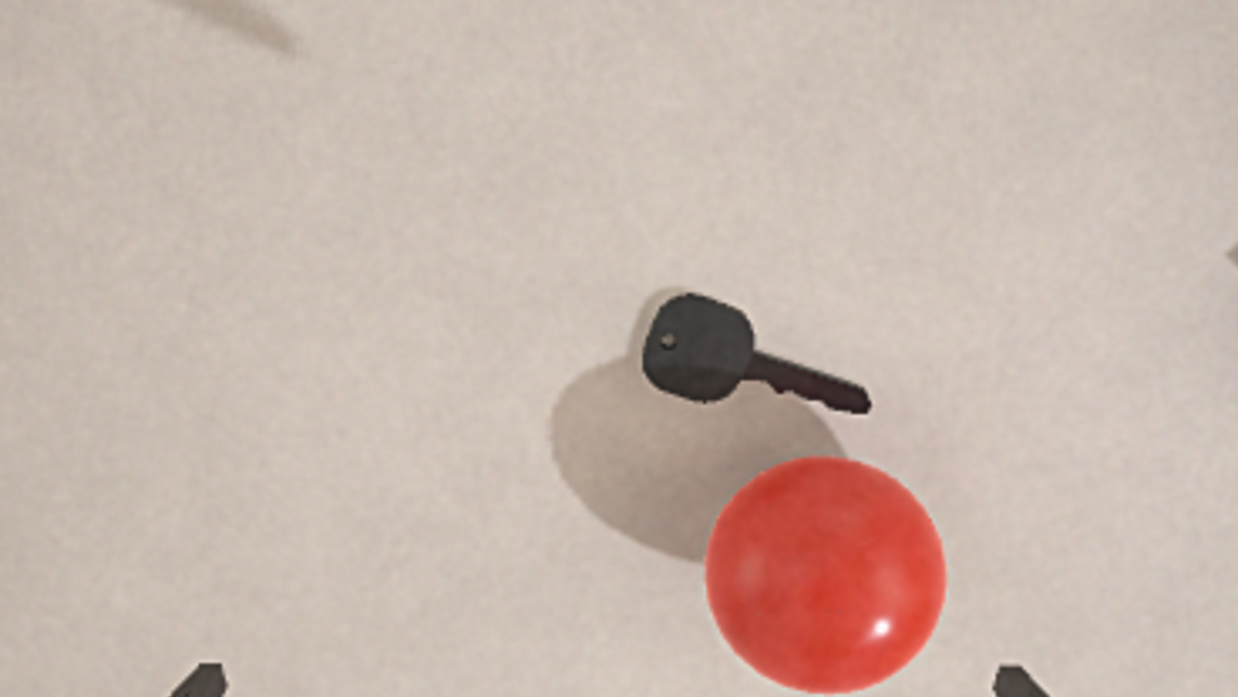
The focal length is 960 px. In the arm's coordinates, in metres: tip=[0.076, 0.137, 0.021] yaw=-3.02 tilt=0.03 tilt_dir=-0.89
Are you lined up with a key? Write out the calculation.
Key: at (728, 358)
Where the gripper would land: (619, 333)
Error right in the image ~ 0.027 m
Error up in the image ~ -0.005 m
Image right, in the arm's axes = (cos(yaw), sin(yaw)) = (cos(-3.02), sin(-3.02)) = (-0.993, -0.121)
Image up, in the arm's axes = (-sin(yaw), cos(yaw)) = (0.121, -0.993)
Move = error right * image right + error up * image up = 0.027 * (-0.993, -0.121) + (-0.005) * (0.121, -0.993) = (-0.027, 0.002) m
New position = tip + move = (0.076, 0.137) + (-0.027, 0.002) = (0.049, 0.139) m
Distance to move = sqrt((-0.027)**2 + 0.002**2) = 0.027 m
Lined up (within 0.02 m)? 0.027 >= 0.02, so no
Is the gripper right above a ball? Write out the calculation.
Ball: at (825, 574)
Where the gripper would land: (619, 333)
Error right in the image ~ 0.044 m
Error up in the image ~ -0.034 m
Image right, in the arm's axes = (cos(yaw), sin(yaw)) = (cos(-3.02), sin(-3.02)) = (-0.993, -0.121)
Image up, in the arm's axes = (-sin(yaw), cos(yaw)) = (0.121, -0.993)
Move = error right * image right + error up * image up = 0.044 * (-0.993, -0.121) + (-0.034) * (0.121, -0.993) = (-0.048, 0.028) m
New position = tip + move = (0.076, 0.137) + (-0.048, 0.028) = (0.028, 0.165) m
Distance to move = sqrt((-0.048)**2 + 0.028**2) = 0.056 m
Lined up (within 0.02 m)? 0.056 >= 0.02, so no
